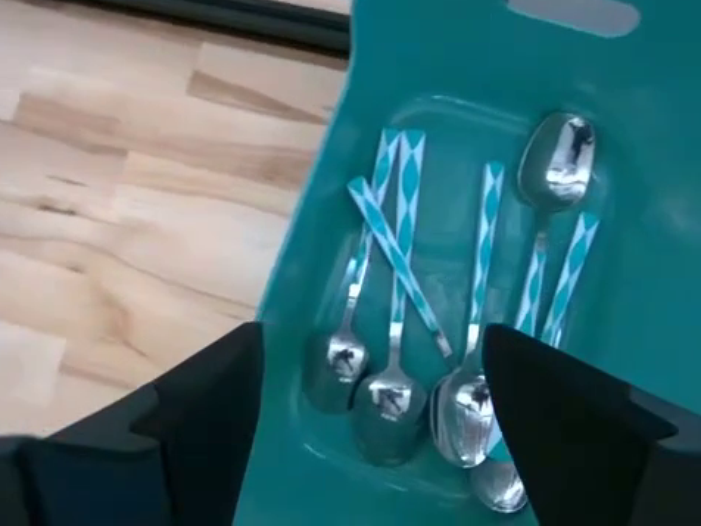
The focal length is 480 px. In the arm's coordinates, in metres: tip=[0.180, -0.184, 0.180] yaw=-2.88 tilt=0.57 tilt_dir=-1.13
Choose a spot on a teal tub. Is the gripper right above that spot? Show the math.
Teal tub: pixel (467, 68)
Spot straight below the gripper: (384, 355)
Gap right in the image ≈ 0.051 m
Gap up in the image ≈ 0.164 m
Image right, in the arm's axes = (cos(yaw), sin(yaw)) = (cos(-2.88), sin(-2.88)) = (-0.966, -0.259)
Image up, in the arm's axes = (-sin(yaw), cos(yaw)) = (0.259, -0.966)
Move = gap right × image right + gap up × image up = 0.051 × (-0.966, -0.259) + 0.164 × (0.259, -0.966) = (-0.007, -0.172) m
New position = tip + move = (0.180, -0.184) + (-0.007, -0.172) = (0.173, -0.356) m
Length of the move = √((-0.007)² + (-0.172)²) = 0.172 m
Lined up (within 0.02 m)? 0.172 ≥ 0.02, so no
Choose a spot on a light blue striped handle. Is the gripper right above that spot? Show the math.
Light blue striped handle: pixel (363, 196)
Spot straight below the gripper: (384, 355)
Gap right in the image ≈ -0.012 m
Gap up in the image ≈ 0.092 m
Image right, in the arm's axes = (cos(yaw), sin(yaw)) = (cos(-2.88), sin(-2.88)) = (-0.966, -0.259)
Image up, in the arm's axes = (-sin(yaw), cos(yaw)) = (0.259, -0.966)
Move = gap right × image right + gap up × image up = -0.012 × (-0.966, -0.259) + 0.092 × (0.259, -0.966) = (0.035, -0.086) m
New position = tip + move = (0.180, -0.184) + (0.035, -0.086) = (0.215, -0.270) m
Length of the move = √(0.035² + (-0.086)²) = 0.093 m
Lined up (within 0.02 m)? 0.093 ≥ 0.02, so no
